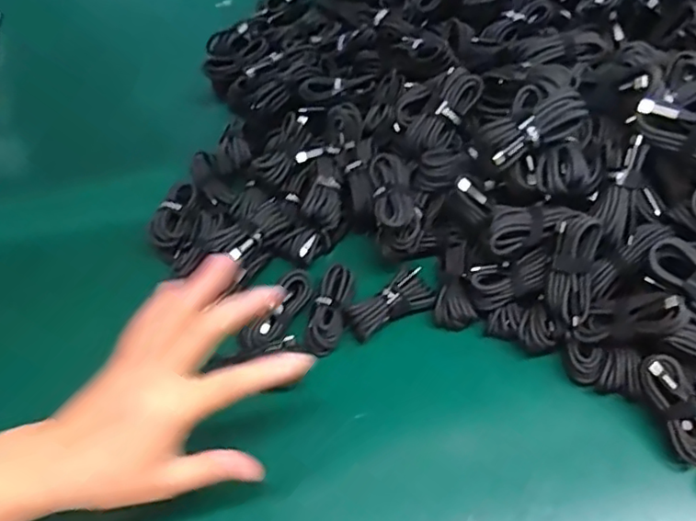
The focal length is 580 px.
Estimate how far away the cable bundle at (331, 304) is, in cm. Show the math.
Edges: (340, 264), (318, 357)
Real size ≈ 7.9 cm
Size in pixels = √((340 − 318)² + (357 − 264)²) = 96 px
Depth = focal length × real size / size in pixels = 580 × 7.9 / 96 = 47.7 cm
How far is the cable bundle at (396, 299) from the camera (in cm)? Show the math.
Edges: (347, 325), (432, 283)
Real size ≈ 7.9 cm
Size in pixels = √((432 − 347)² + (325 − 283)²) = 95 px
Depth = focal length × real size / size in pixels = 580 × 7.9 / 95 = 48.2 cm
